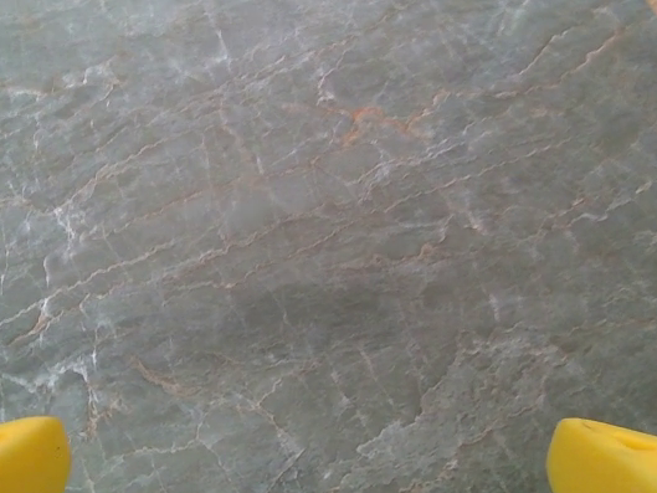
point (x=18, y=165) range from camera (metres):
0.223
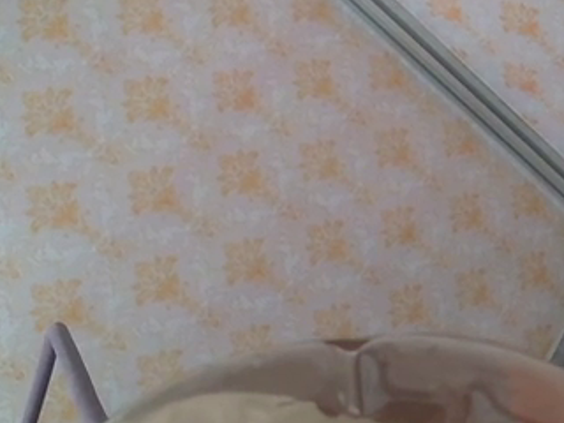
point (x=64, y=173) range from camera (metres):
0.719
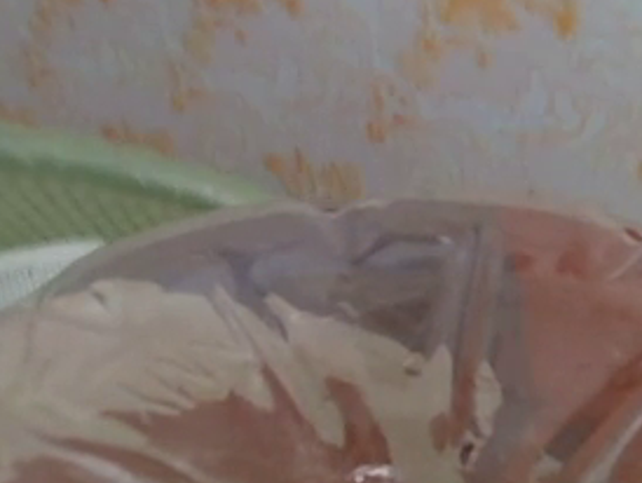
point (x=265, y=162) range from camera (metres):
0.338
